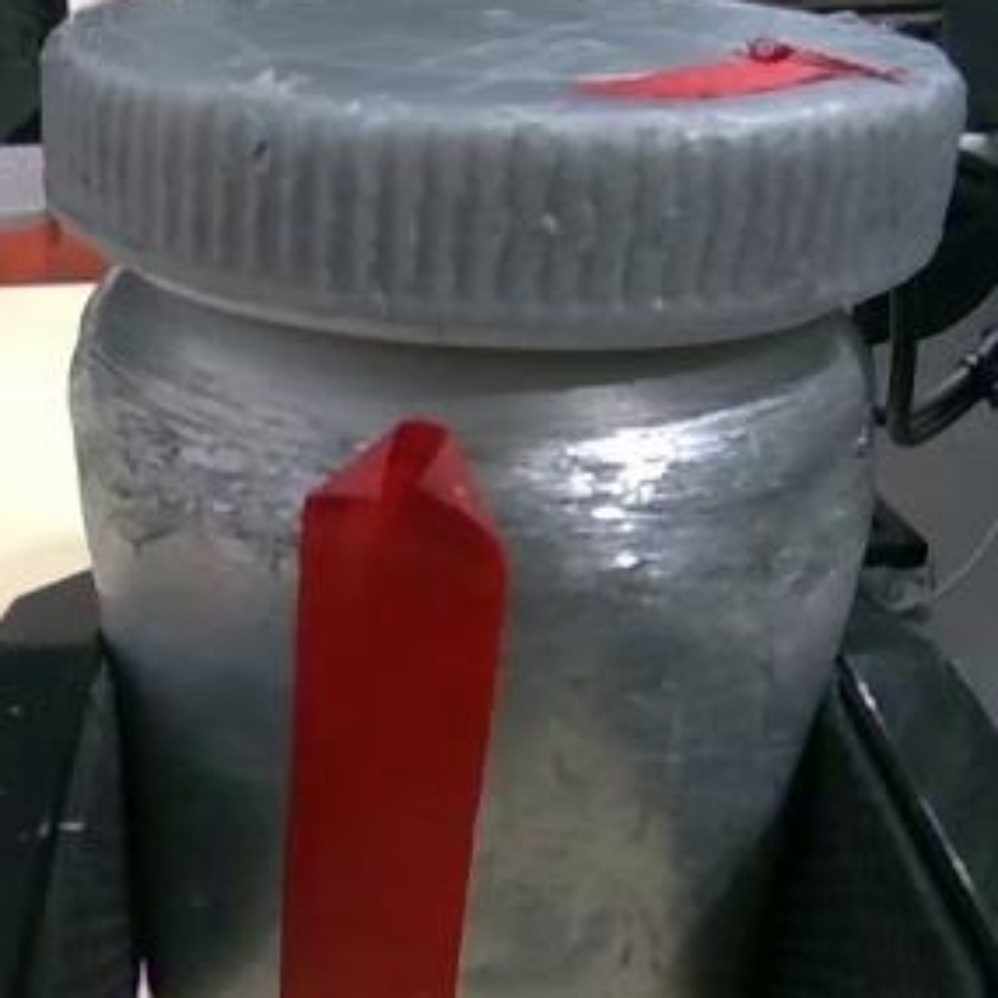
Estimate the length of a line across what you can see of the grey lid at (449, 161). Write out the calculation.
True size ≈ 4.3 cm
Endpoints: (48, 149), (951, 176)
Size in the image = √((951 - 48)² + (176 - 149)²) = 903 px
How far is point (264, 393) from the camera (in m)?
0.064
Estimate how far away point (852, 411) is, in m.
0.069
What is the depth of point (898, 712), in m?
0.072
